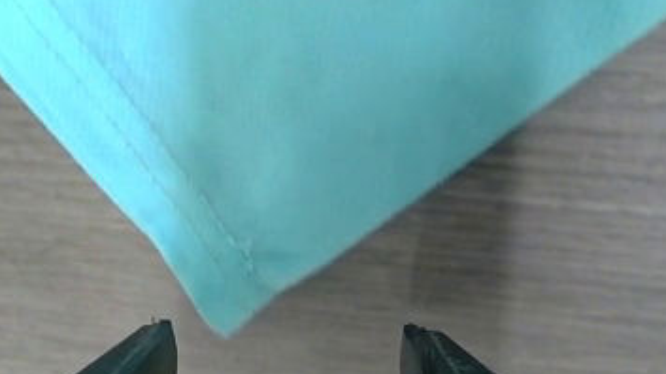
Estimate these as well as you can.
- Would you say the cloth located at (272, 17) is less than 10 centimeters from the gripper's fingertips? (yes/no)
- yes
